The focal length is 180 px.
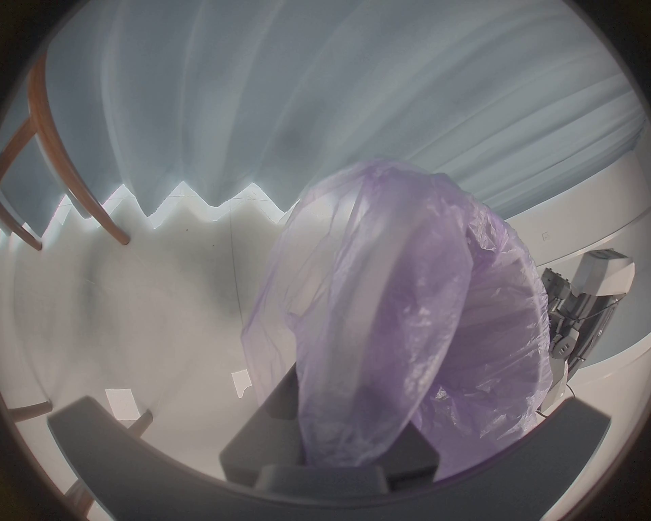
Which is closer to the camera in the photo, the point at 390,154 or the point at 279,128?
the point at 279,128

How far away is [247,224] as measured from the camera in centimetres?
51.0

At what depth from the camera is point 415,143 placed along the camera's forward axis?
425mm

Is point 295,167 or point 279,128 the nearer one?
point 279,128

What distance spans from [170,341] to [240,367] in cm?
19.5

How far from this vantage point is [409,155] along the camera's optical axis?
18.15 inches

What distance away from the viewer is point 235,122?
0.258 meters

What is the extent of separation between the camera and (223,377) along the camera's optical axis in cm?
37.8

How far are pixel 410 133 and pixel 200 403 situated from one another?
3.085 ft

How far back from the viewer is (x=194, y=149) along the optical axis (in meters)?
0.295

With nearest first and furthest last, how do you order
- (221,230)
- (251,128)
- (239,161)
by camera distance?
(251,128), (239,161), (221,230)

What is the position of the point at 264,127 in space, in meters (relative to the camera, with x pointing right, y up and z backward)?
(-0.131, 0.287, -0.311)

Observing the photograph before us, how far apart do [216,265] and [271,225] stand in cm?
22.4

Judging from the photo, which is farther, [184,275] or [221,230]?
[221,230]

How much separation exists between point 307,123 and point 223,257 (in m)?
0.411

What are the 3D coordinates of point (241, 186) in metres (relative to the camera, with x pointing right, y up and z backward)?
(-0.244, 0.220, -0.463)

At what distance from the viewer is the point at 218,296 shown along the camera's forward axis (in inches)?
16.19

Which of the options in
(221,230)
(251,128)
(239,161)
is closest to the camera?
(251,128)

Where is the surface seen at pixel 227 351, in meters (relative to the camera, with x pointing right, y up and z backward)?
(-0.259, -0.241, -0.400)

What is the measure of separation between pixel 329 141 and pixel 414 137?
257 mm

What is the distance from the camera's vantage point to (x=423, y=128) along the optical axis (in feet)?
1.247

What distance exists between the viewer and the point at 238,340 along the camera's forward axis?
0.422m

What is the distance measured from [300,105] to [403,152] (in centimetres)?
33.4
